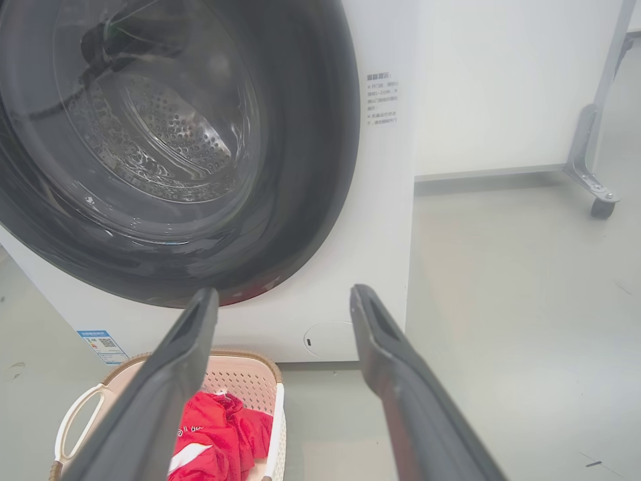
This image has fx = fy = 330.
The distance from the camera to pixel x=495, y=120 is 90.4 cm.
The segment joining pixel x=238, y=235 and pixel x=493, y=220 has a length of 70.6 cm.
Measured point to point, pixel x=495, y=120 and pixel x=127, y=113 are 86.2 cm apart.
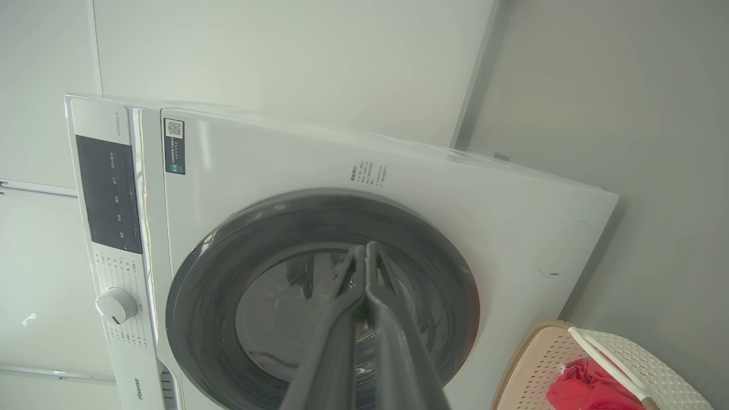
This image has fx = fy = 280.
The distance from the camera to pixel x=631, y=101 is 43.8 cm.
The segment joining pixel x=314, y=210 and pixel x=643, y=312 has a length of 50.5 cm.
Measured point to point, pixel x=270, y=72 and pixel x=222, y=202 are 61.1 cm apart.
